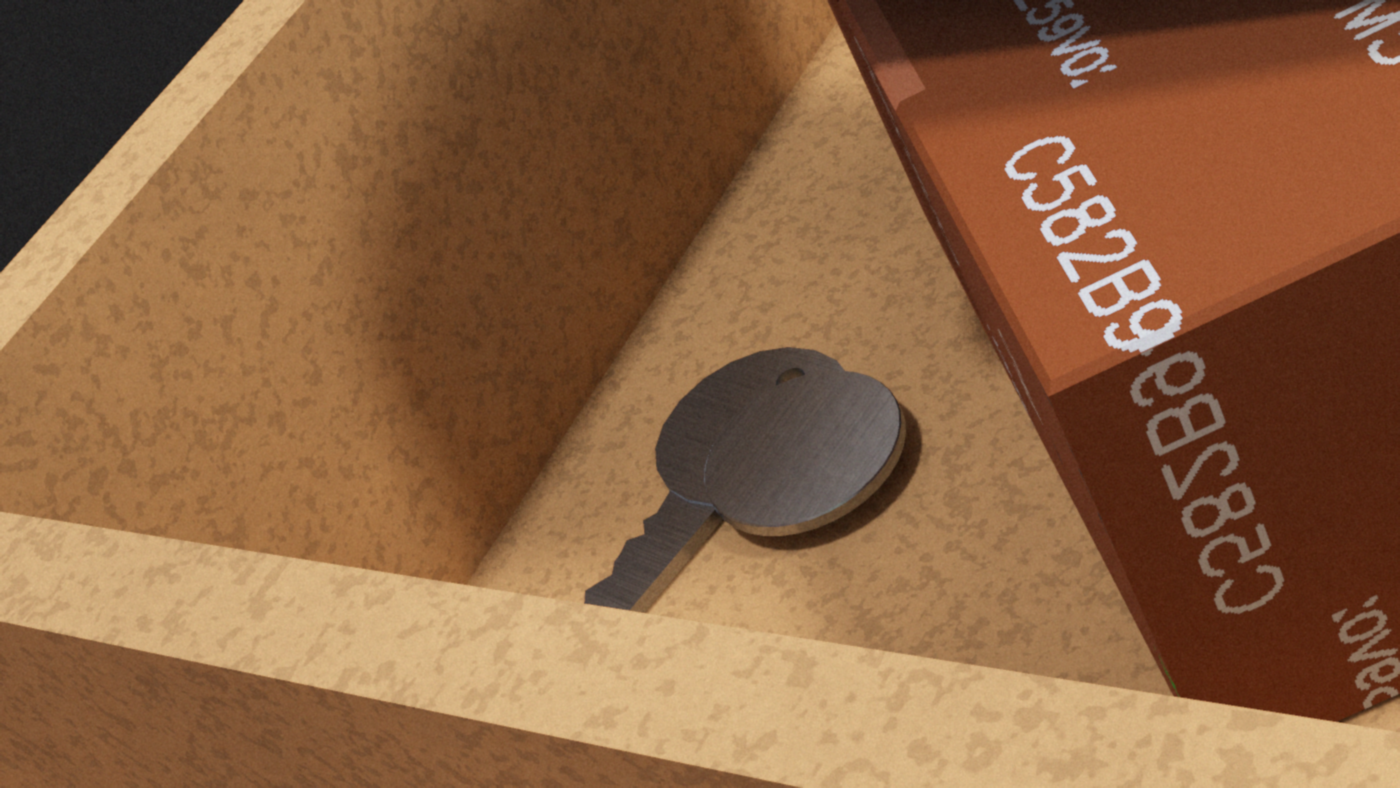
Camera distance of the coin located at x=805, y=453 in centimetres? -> about 26.3cm
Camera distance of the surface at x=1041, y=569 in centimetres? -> about 24.1cm
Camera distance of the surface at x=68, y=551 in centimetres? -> about 19.0cm
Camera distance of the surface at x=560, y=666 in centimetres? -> about 15.4cm
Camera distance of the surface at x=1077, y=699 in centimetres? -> about 13.3cm
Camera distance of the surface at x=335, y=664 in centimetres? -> about 16.4cm
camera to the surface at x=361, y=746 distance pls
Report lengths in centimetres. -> about 16.8cm
